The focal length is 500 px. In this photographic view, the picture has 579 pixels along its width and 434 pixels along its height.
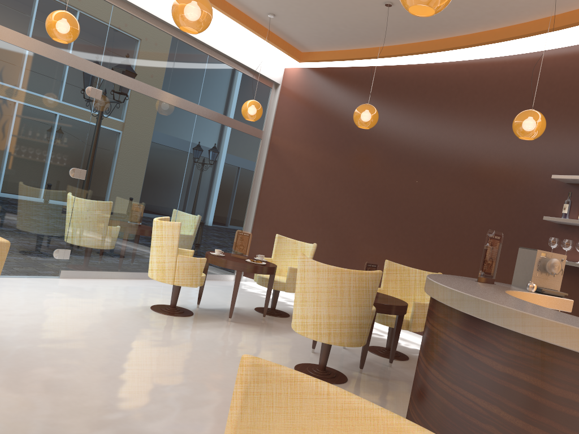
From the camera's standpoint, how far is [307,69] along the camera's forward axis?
8427 mm

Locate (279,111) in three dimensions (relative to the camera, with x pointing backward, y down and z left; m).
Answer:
(-8.68, -1.84, 0.17)

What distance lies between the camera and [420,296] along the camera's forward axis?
19.0ft

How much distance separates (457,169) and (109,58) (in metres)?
4.62

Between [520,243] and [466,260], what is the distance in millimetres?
716

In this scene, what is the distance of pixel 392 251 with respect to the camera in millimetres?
7079

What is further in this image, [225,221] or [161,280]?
[225,221]

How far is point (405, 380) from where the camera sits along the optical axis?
4752mm

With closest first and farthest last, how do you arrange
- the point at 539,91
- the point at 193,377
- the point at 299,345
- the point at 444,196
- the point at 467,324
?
the point at 467,324 → the point at 193,377 → the point at 299,345 → the point at 539,91 → the point at 444,196

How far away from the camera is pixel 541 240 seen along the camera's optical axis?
18.2 feet

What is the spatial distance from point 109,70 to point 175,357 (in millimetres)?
3853

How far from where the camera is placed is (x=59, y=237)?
238 inches

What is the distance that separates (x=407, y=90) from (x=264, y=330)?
13.2 feet

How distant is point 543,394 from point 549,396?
28 mm

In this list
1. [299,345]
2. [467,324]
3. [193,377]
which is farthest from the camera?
[299,345]

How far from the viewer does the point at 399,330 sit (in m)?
5.08

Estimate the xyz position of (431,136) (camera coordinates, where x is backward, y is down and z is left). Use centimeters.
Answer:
(-690, -111, -195)

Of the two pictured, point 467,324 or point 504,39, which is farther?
point 504,39

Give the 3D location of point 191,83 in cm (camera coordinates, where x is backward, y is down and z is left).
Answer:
(-726, -193, 141)

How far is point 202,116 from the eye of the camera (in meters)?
7.51

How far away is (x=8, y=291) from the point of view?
5046 millimetres

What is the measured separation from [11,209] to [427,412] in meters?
4.84

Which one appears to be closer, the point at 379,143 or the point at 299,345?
the point at 299,345
